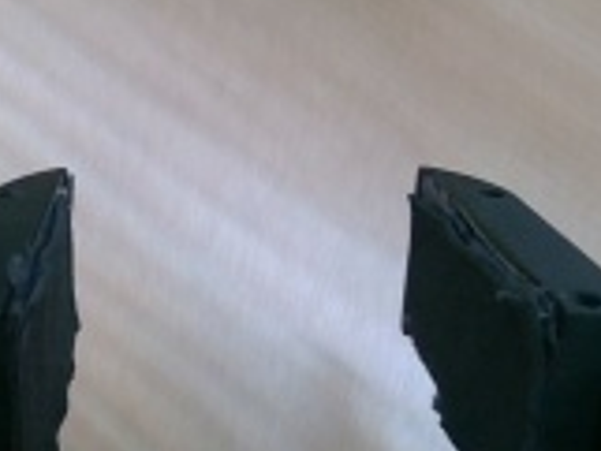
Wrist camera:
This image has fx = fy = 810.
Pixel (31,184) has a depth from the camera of 96 mm.
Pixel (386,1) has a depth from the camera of 183 mm.
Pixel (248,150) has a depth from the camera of 170 mm.
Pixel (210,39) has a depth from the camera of 178 mm.
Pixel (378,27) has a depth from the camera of 180 mm.
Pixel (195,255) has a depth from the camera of 162 mm.
